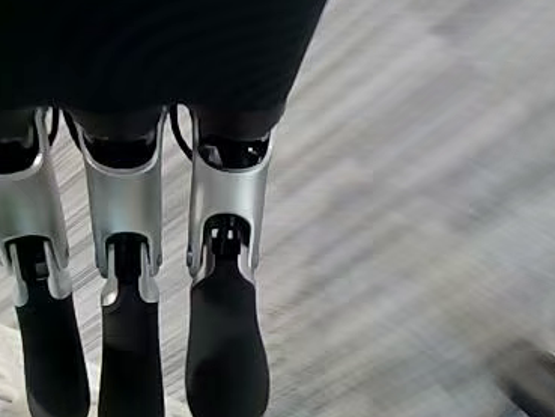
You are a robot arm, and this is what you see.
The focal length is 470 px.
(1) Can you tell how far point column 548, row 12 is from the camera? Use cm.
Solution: Roughly 63.9 centimeters from the viewpoint.
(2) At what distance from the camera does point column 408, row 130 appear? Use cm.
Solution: Around 65.3 centimeters.
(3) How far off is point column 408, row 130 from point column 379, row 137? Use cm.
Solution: Estimated: 3.7 centimeters.
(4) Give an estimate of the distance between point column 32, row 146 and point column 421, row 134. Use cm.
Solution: Roughly 59.3 centimeters in a straight line.
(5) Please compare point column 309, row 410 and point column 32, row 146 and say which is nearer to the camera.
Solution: Point column 32, row 146, it seems.
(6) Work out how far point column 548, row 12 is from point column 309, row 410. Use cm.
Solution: Approximately 59.2 centimeters.
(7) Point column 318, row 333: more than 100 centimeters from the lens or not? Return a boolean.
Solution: false
